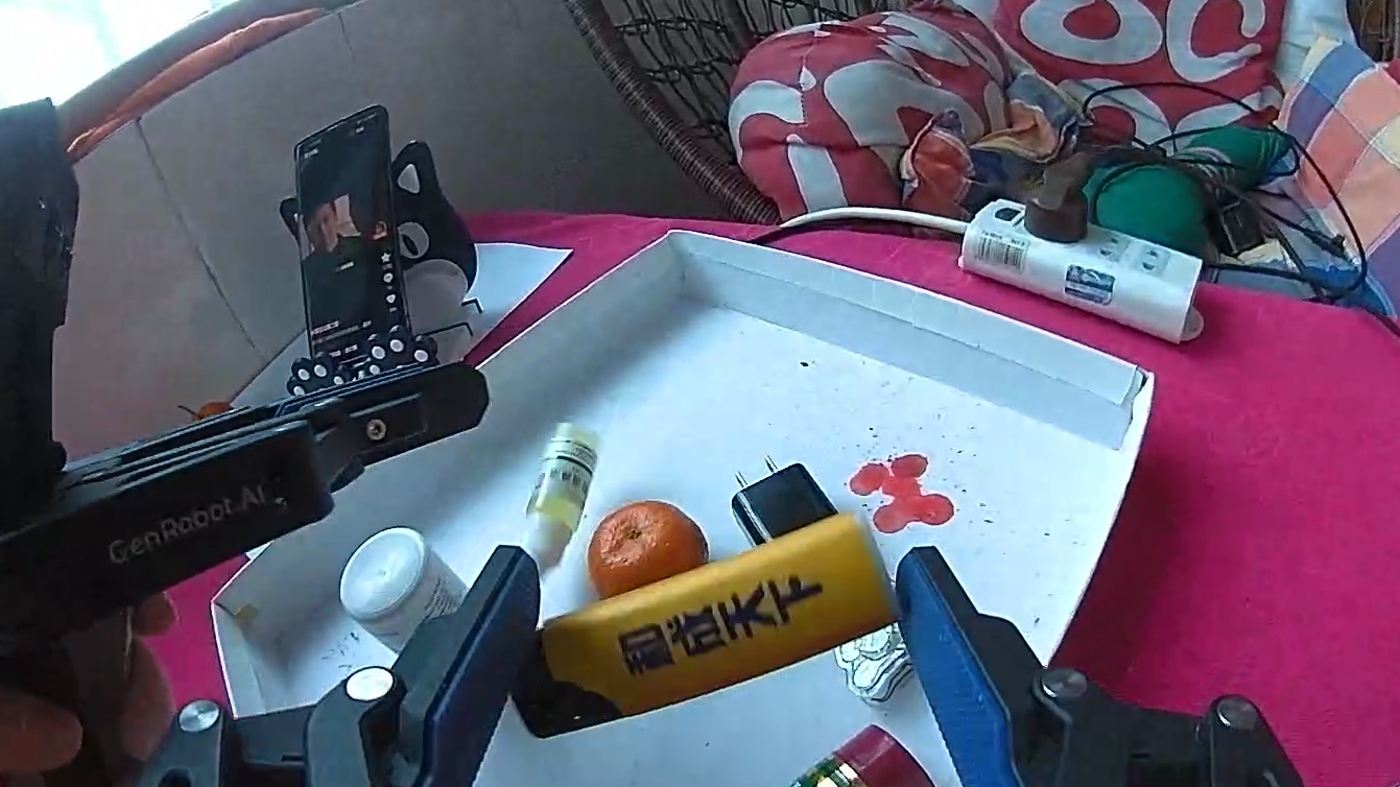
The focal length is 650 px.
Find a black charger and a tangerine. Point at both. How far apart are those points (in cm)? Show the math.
Black charger: at (783, 505), depth ~ 21.5 cm
Tangerine: at (647, 547), depth ~ 20.2 cm
Offset across the image ~ 4.6 cm
Depth offset = 21.5 - 20.2 = 1.3 cm
Total distance = sqrt(offset across the image**2 + depth offset**2) = sqrt(4.6**2 + 1.3**2) = 4.8 cm
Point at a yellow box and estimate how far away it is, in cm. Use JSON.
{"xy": [724, 630], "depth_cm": 10.5}
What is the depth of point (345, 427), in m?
0.12
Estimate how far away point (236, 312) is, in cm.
40.0
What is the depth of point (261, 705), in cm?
18.1
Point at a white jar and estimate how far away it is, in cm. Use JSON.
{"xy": [400, 589], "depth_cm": 17.0}
